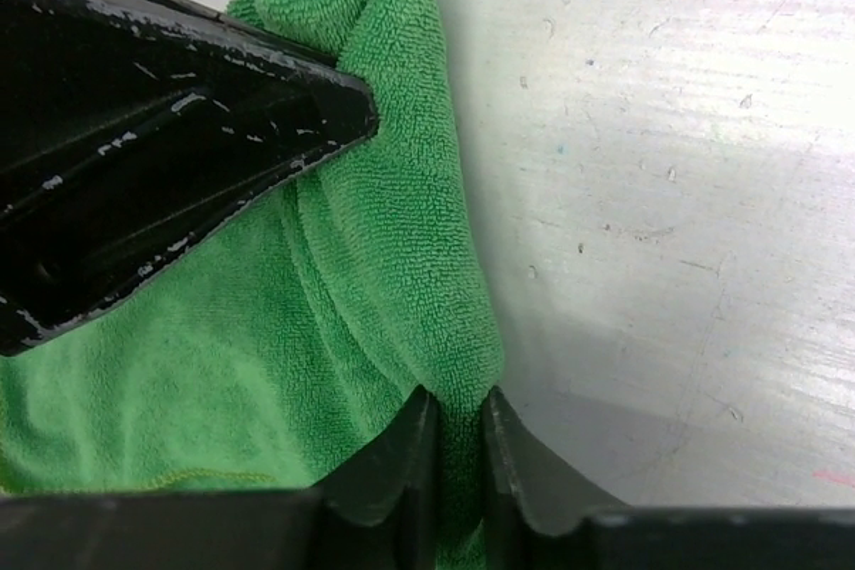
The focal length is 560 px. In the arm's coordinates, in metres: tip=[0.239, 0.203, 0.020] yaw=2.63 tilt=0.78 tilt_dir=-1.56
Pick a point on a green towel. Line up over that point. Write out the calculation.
Green towel: pixel (273, 351)
Where the gripper would land: (460, 398)
Offset right in the picture ≈ -0.057 m
Offset up in the picture ≈ 0.008 m
Picture right, in the arm's axes = (cos(yaw), sin(yaw)) = (cos(2.63), sin(2.63)) = (-0.872, 0.490)
Picture up, in the arm's axes = (-sin(yaw), cos(yaw)) = (-0.490, -0.872)
Move = offset right * picture right + offset up * picture up = -0.057 * (-0.872, 0.490) + 0.008 * (-0.490, -0.872) = (0.046, -0.035) m
Goal = tip + move = (0.239, 0.203) + (0.046, -0.035) = (0.285, 0.168) m
Length of the move = sqrt(0.046^2 + (-0.035)^2) = 0.058 m
Lined up before the move (within 0.02 m)? 0.058 >= 0.02, so no
